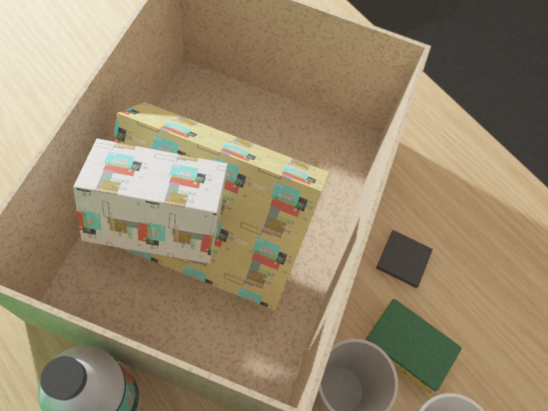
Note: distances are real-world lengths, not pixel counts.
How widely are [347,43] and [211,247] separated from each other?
0.291 m

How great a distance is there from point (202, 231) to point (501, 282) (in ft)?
1.291

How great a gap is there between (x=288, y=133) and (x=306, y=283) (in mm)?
207

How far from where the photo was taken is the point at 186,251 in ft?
1.580

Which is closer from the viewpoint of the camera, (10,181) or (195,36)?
(10,181)

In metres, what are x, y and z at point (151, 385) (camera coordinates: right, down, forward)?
(-0.129, 0.189, 0.556)

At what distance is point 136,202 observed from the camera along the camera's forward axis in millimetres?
438

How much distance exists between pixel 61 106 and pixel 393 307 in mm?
487

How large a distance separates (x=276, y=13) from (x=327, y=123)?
0.170 m

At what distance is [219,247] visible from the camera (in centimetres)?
54.8

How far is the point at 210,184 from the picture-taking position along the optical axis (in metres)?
0.459

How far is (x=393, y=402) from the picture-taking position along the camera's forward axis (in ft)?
1.608

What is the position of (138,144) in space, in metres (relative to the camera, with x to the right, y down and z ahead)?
(-0.134, -0.060, 0.524)

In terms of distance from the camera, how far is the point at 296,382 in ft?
1.805

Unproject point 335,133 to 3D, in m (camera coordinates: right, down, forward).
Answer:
(0.082, -0.096, 0.710)

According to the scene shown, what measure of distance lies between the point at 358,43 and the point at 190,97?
0.240 metres

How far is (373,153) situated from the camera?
70.3 cm

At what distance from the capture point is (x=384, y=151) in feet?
1.890

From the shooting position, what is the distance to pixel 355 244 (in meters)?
0.499
